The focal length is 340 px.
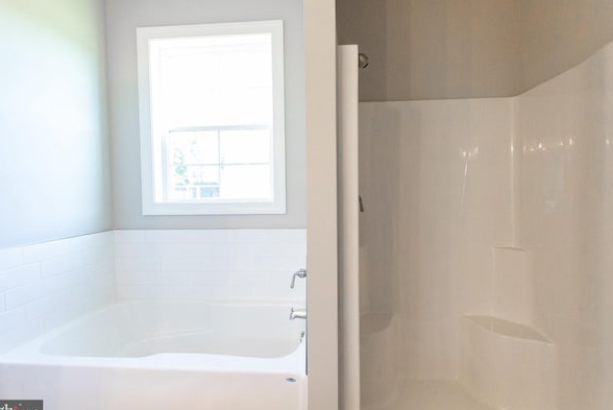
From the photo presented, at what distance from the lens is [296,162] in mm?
2389

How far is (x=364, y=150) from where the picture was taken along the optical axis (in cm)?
200

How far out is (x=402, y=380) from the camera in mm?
1967

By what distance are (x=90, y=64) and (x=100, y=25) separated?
33 centimetres

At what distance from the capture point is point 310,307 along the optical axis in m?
1.28

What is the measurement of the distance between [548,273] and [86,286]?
2698 millimetres

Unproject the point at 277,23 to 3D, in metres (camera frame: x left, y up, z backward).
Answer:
(0.20, 1.24, -2.31)

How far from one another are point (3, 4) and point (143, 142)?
101 cm

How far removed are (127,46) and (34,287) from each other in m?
1.72

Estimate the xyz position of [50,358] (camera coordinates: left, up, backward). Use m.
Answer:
(1.20, -0.72, -1.60)

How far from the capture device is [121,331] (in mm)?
2351

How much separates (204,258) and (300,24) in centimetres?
176

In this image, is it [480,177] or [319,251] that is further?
[480,177]

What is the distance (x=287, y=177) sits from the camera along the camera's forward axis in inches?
94.6

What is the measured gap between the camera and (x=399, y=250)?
2009 mm

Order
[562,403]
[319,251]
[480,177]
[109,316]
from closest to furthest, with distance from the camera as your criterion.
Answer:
[319,251] → [562,403] → [480,177] → [109,316]

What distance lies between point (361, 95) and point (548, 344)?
5.24 ft

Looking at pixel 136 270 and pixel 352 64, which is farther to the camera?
pixel 136 270

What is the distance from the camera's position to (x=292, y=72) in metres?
2.34

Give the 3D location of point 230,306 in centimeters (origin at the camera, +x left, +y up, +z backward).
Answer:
(52, -70, -236)

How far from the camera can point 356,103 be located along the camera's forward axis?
131 cm

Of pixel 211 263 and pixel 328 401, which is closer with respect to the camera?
pixel 328 401

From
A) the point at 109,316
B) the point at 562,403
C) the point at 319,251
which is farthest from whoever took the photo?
the point at 109,316
